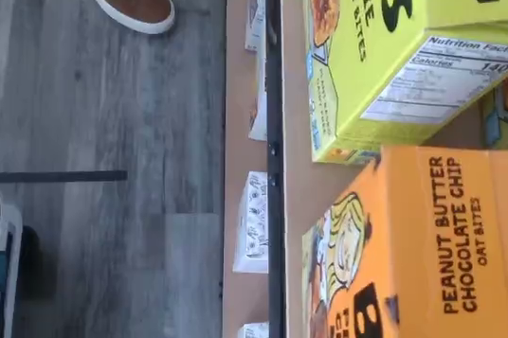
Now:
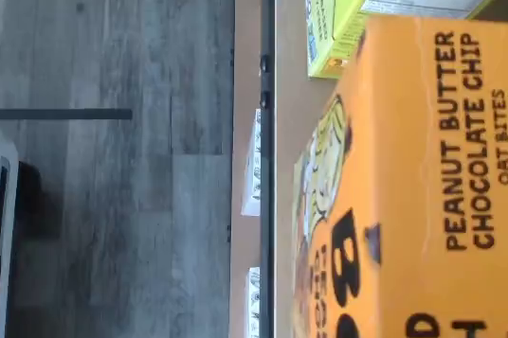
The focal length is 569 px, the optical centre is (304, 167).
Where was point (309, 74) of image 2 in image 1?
[313, 159]
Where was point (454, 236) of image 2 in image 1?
[449, 303]
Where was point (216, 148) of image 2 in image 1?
[208, 206]
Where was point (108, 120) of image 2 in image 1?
[104, 182]
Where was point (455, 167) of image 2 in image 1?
[448, 253]
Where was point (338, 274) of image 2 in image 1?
[361, 331]
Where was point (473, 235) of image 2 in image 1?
[462, 302]
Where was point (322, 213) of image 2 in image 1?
[343, 283]
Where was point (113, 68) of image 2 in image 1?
[109, 132]
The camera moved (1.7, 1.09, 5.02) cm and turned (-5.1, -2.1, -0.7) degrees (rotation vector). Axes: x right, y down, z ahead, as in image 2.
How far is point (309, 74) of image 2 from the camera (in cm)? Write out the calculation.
Same point in image 1: (313, 159)
Lens distortion: small
With the camera's turn undone = (313, 159) rotated by (5.1, 2.1, 0.7) degrees = (334, 108)
Parallax in y = 108 - 74 = 34 px
Pixels from centre = 108 - 167 = -59 px
Depth = (focal length * move down - pixels from centre * move ahead) / parallax = (569 * 1.09 - (-59) * 5.02) / 34 = (620.21 - (-296.18)) / 34 = 916.39 / 34 = 27.0 cm
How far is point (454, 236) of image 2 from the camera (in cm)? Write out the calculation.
Same point in image 1: (449, 303)
Lens distortion: small
With the camera's turn undone = (449, 303) rotated by (5.1, 2.1, 0.7) degrees = (467, 253)
Parallax in y = 253 - 236 = 17 px
Pixels from centre = 253 - 167 = 86 px
Depth = (focal length * move down - pixels from centre * move ahead) / parallax = (569 * 1.09 - 86 * 5.02) / 17 = (620.21 - 431.72) / 17 = 188.49 / 17 = 11.1 cm
